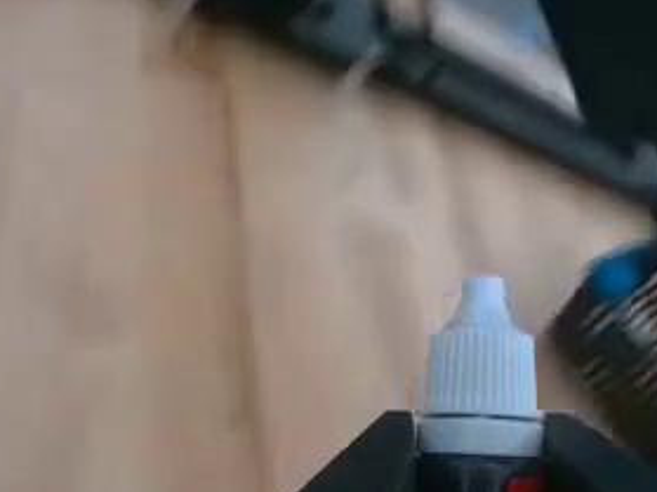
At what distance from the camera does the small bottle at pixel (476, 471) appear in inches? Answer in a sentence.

Relative to the camera, the small bottle at pixel (476, 471) sits at a depth of 3.7 inches.

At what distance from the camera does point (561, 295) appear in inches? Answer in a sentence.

Relative to the camera, point (561, 295) sits at a depth of 18.0 inches.

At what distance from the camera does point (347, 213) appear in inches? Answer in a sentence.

Relative to the camera, point (347, 213) sits at a depth of 15.3 inches.

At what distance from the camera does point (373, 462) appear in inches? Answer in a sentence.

Relative to the camera, point (373, 462) sits at a depth of 3.4 inches.

